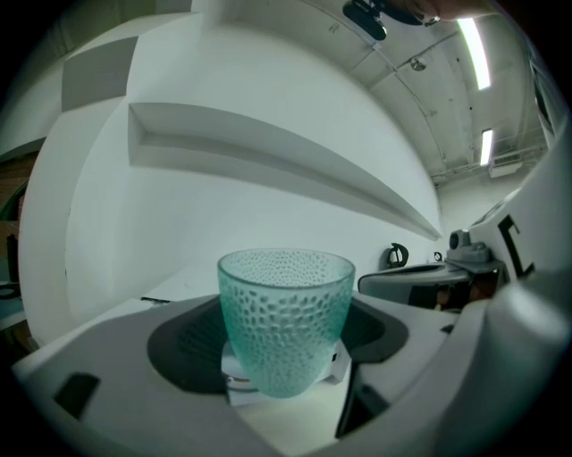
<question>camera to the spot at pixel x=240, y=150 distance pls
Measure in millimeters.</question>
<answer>Roughly 461 millimetres</answer>
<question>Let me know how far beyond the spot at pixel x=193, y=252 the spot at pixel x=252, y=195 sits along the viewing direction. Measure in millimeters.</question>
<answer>Roughly 102 millimetres</answer>
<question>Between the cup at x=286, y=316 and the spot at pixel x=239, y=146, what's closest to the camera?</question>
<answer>The cup at x=286, y=316</answer>
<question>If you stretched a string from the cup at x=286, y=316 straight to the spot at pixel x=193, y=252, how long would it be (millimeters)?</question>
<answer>Roughly 434 millimetres</answer>
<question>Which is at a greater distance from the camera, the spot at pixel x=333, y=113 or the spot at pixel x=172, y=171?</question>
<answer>The spot at pixel x=333, y=113</answer>
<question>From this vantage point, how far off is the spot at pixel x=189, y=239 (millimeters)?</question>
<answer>Roughly 364 millimetres</answer>
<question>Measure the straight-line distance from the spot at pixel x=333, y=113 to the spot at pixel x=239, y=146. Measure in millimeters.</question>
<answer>Roughly 477 millimetres</answer>
